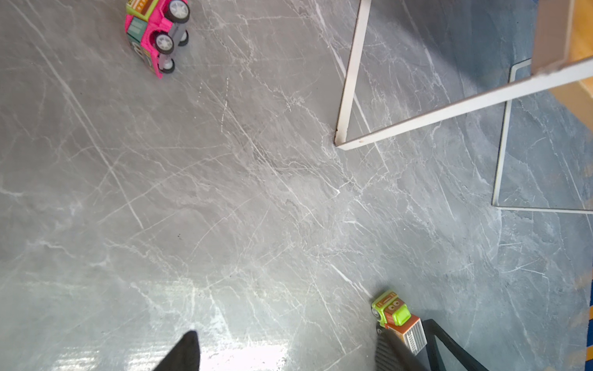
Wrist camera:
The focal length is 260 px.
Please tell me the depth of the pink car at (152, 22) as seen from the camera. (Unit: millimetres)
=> About 164mm from the camera.
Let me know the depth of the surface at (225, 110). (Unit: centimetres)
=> About 20.8cm.
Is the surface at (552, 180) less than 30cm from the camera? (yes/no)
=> no
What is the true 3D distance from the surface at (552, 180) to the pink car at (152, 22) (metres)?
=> Around 0.627m.
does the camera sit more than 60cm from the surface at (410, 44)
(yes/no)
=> no
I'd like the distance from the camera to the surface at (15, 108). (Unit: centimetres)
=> The depth is 15.1cm.
